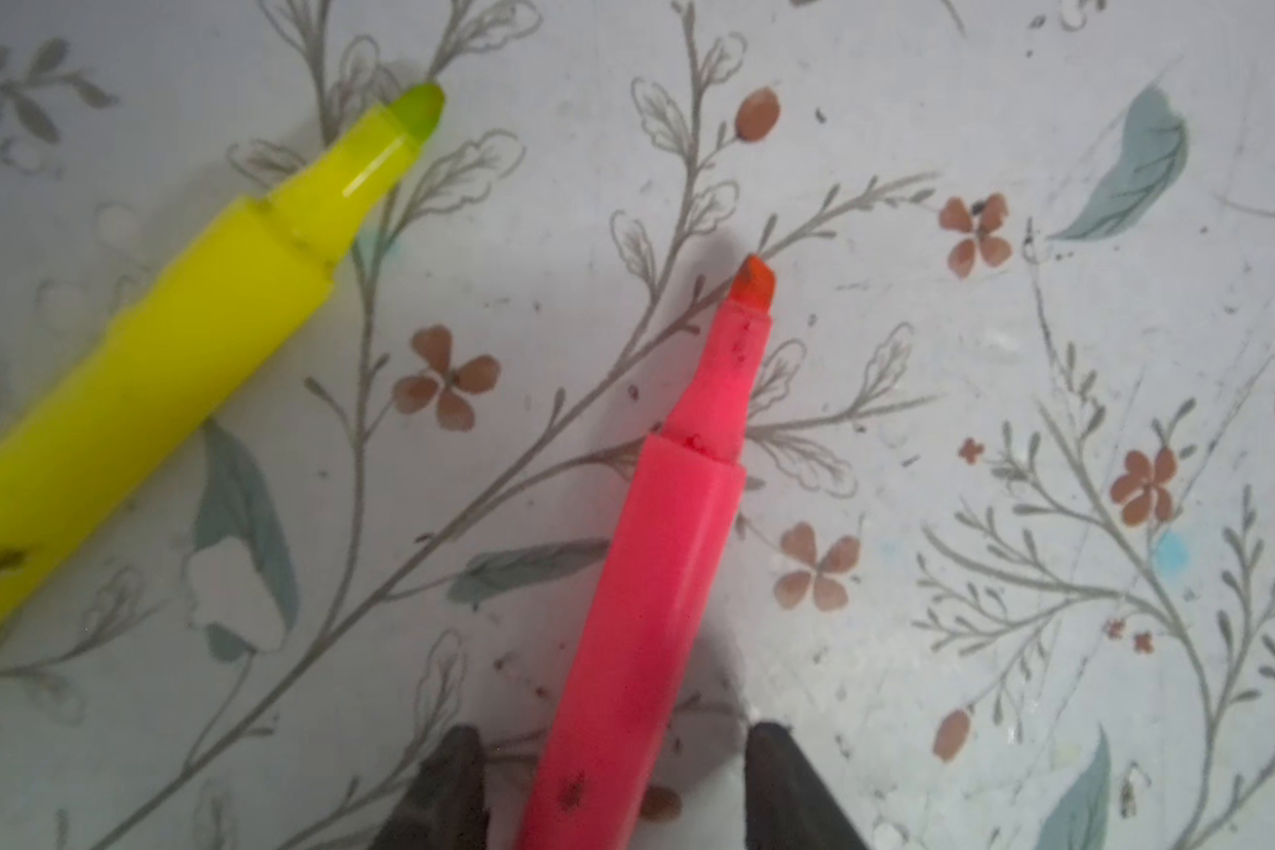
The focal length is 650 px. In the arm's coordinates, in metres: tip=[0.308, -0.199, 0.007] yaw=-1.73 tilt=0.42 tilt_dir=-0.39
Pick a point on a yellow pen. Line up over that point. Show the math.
Yellow pen: at (95, 435)
Where the gripper would land: (617, 765)
Offset right in the picture ≈ -0.061 m
Offset up in the picture ≈ 0.047 m
Picture right, in the arm's axes = (cos(yaw), sin(yaw)) = (cos(-1.73), sin(-1.73)) = (-0.159, -0.987)
Picture up, in the arm's axes = (-sin(yaw), cos(yaw)) = (0.987, -0.159)
Move = offset right × picture right + offset up × picture up = -0.061 × (-0.159, -0.987) + 0.047 × (0.987, -0.159) = (0.056, 0.053) m
Target = tip + move = (0.308, -0.199) + (0.056, 0.053) = (0.364, -0.146) m
Distance to move = √(0.056² + 0.053²) = 0.077 m
Lined up before the move (within 0.02 m)? 0.077 ≥ 0.02, so no
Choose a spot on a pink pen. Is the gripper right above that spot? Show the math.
Pink pen: at (655, 581)
Where the gripper would land: (617, 765)
Offset right in the picture ≈ 0.005 m
Offset up in the picture ≈ 0.027 m
Picture right, in the arm's axes = (cos(yaw), sin(yaw)) = (cos(-1.73), sin(-1.73)) = (-0.159, -0.987)
Picture up, in the arm's axes = (-sin(yaw), cos(yaw)) = (0.987, -0.159)
Move = offset right × picture right + offset up × picture up = 0.005 × (-0.159, -0.987) + 0.027 × (0.987, -0.159) = (0.026, -0.009) m
Target = tip + move = (0.308, -0.199) + (0.026, -0.009) = (0.334, -0.208) m
Distance to move = √(0.026² + (-0.009)²) = 0.028 m
Lined up (within 0.02 m)? 0.028 ≥ 0.02, so no
